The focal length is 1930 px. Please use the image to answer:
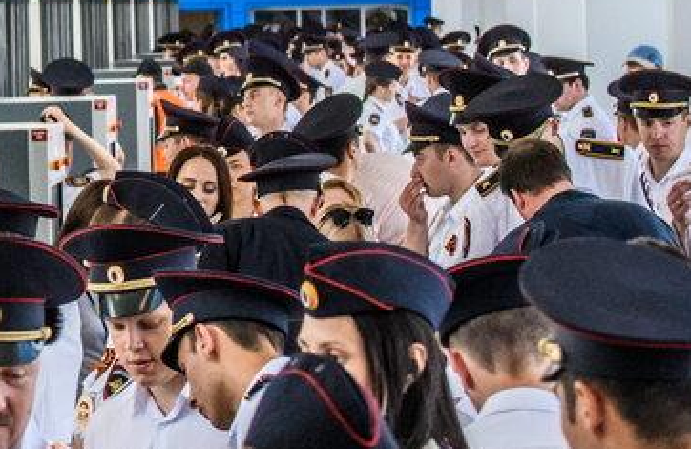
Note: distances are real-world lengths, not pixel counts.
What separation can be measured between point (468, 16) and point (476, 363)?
80.9ft

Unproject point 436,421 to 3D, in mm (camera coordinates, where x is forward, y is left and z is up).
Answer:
(2947, -138, -299)

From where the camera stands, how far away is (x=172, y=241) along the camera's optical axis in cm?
429

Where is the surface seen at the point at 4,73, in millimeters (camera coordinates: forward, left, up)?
(12443, 2204, 977)

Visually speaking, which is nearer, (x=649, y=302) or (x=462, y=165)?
(x=649, y=302)

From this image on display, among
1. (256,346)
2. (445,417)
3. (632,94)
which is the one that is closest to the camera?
(445,417)

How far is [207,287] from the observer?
3729mm

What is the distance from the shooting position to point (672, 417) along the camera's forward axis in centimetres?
234

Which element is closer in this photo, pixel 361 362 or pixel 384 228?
pixel 361 362

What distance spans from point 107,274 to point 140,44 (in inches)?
833

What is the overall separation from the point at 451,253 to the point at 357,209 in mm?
742

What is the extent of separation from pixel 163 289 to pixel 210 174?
2822 mm

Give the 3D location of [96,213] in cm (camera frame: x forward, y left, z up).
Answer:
(513, 66, 3)

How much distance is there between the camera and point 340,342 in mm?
3112

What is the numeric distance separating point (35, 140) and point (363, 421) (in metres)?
5.89

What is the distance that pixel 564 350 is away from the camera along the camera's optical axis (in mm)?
2409

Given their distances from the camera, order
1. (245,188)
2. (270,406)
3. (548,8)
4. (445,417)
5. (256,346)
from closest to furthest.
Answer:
1. (270,406)
2. (445,417)
3. (256,346)
4. (245,188)
5. (548,8)

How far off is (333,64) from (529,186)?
13.6 m

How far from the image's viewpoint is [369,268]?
3099mm

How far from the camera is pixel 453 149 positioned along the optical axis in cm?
727

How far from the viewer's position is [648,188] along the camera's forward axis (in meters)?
7.93

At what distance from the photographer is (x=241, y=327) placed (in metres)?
3.71

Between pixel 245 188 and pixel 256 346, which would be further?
pixel 245 188
